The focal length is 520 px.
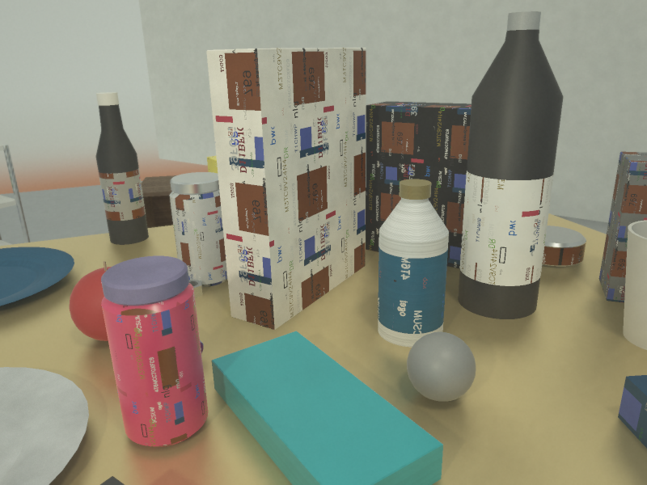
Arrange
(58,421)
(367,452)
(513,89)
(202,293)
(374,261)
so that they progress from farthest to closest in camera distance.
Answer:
1. (374,261)
2. (202,293)
3. (513,89)
4. (58,421)
5. (367,452)

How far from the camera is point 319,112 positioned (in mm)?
568

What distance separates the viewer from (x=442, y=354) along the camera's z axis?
416mm

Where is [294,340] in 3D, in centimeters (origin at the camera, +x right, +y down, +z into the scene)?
(-2.6, 9.0, 48.1)

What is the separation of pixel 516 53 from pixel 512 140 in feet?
0.270

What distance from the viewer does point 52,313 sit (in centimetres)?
61.3

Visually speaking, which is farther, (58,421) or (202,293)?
(202,293)

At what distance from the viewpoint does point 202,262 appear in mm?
655

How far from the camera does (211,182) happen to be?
2.077 feet

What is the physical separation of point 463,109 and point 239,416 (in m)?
0.445

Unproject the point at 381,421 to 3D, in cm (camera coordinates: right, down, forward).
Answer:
(4.1, 12.7, 37.2)

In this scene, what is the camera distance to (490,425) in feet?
1.350

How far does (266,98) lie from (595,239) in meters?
0.582

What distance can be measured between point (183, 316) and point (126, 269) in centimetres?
5.4

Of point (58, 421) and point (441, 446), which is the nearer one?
point (441, 446)

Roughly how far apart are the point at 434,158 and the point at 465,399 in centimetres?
34.1

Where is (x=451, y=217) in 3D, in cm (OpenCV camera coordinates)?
(17.0, -3.3, 69.3)

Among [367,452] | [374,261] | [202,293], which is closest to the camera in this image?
[367,452]

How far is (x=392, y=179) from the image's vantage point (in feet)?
2.382

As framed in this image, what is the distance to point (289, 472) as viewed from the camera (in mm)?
359

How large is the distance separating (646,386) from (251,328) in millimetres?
364

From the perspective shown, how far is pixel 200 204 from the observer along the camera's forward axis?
63.1 centimetres

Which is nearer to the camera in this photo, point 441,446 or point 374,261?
point 441,446
